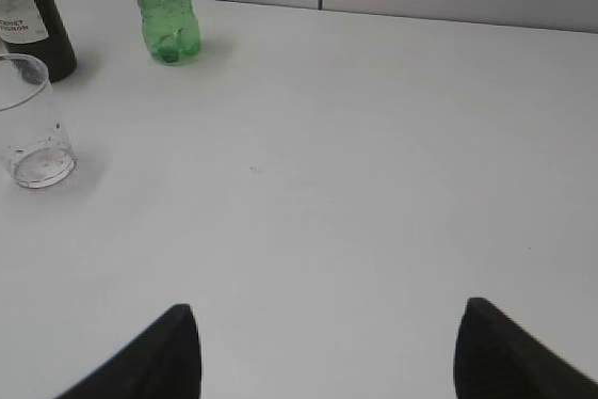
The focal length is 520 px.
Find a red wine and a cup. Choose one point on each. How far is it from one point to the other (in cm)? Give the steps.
Red wine: at (37, 32), depth: about 49.7 cm
Cup: at (28, 133), depth: about 39.8 cm
Offset across the image: about 12.5 cm
Depth offset = 49.7 - 39.8 = 9.9 cm
Total distance = sqrt(offset across the image^2 + depth offset^2) = sqrt(12.5^2 + 9.9^2) = 15.9 cm
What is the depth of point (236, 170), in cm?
46.5
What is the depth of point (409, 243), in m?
0.416
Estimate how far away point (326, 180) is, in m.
0.459
